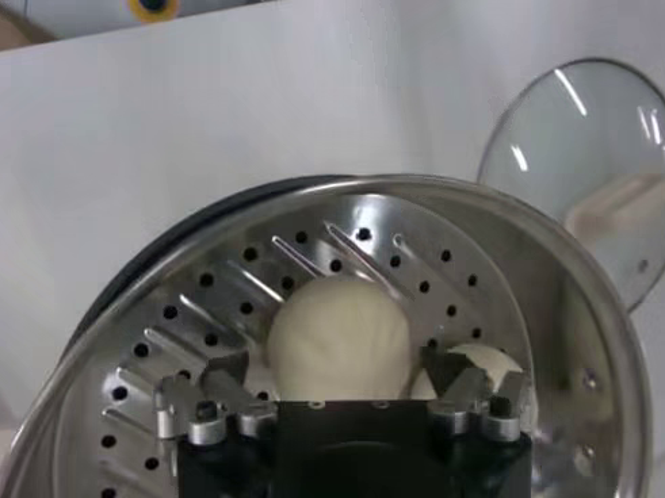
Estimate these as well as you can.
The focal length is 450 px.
Tell me the distance from the viewpoint to the baozi at [339, 332]. Measure in centimetres.
23.6cm

Find the depth of the surface at [14, 37]. Measure in centimetres.
76.5cm

Can you measure the baozi at [339, 332] to the surface at [129, 452] in centimetres?
12.1cm

